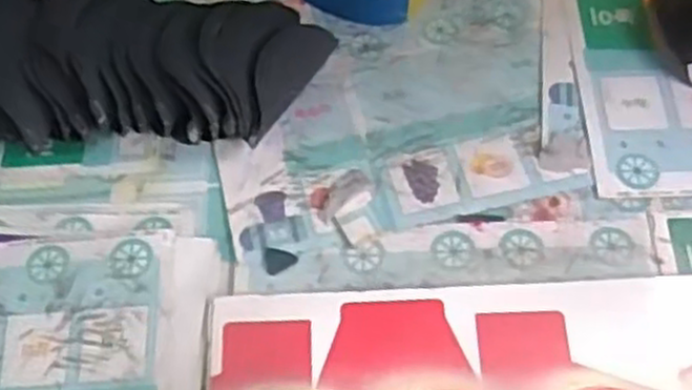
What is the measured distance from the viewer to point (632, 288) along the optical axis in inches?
30.54

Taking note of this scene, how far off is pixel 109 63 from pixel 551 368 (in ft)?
1.656

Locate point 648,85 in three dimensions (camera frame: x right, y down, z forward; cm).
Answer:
(32.4, -11.7, 89.2)

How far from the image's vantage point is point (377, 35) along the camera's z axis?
94.7 cm

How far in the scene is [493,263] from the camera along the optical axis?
2.598 ft

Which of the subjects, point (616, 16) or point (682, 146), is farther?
point (616, 16)

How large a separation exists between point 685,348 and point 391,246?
277 millimetres

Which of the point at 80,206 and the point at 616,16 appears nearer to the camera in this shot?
the point at 80,206

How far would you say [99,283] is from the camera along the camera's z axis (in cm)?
78.1

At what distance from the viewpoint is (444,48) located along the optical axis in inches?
36.46

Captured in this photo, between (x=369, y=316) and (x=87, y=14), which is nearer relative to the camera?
(x=369, y=316)

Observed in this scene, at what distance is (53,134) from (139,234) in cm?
14.6

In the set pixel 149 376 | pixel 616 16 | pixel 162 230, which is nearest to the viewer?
pixel 149 376

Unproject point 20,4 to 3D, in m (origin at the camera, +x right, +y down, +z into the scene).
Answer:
(-0.332, -0.194, 0.831)

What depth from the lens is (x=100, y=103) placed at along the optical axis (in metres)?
0.801

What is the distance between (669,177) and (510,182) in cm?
15.7

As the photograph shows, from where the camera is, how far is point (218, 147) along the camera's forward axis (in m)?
0.864

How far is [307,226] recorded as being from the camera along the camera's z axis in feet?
2.672

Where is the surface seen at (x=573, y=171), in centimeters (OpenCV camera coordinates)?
(23.0, -2.3, 84.1)

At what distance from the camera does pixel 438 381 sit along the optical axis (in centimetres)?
73.0

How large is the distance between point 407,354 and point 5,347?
0.367 meters

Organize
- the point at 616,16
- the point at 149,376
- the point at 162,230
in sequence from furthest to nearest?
the point at 616,16
the point at 162,230
the point at 149,376

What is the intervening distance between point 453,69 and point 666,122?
0.228 metres
